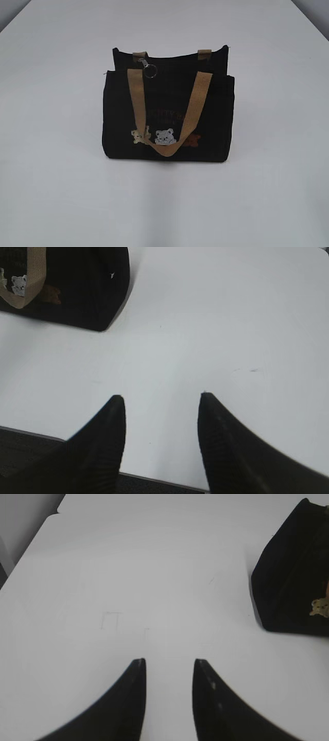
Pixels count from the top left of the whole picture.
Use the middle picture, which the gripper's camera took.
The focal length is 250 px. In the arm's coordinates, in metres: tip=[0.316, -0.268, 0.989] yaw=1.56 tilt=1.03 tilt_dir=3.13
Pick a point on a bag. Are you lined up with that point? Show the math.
Bag: at (78, 289)
Going straight down, the gripper lands at: (159, 485)
Offset right in the image ≈ -0.119 m
Offset up in the image ≈ 0.252 m
Image right, in the arm's axes = (cos(yaw), sin(yaw)) = (cos(1.56), sin(1.56)) = (0.011, 1.000)
Image up, in the arm's axes = (-sin(yaw), cos(yaw)) = (-1.000, 0.011)
Move = offset right * image right + offset up * image up = -0.119 * (0.011, 1.000) + 0.252 * (-1.000, 0.011) = (-0.253, -0.116) m
Goal = tip + move = (0.316, -0.268) + (-0.253, -0.116) = (0.063, -0.384) m
Distance to move = sqrt((-0.253)^2 + (-0.116)^2) = 0.278 m
Lined up (within 0.02 m)? 0.278 >= 0.02, so no
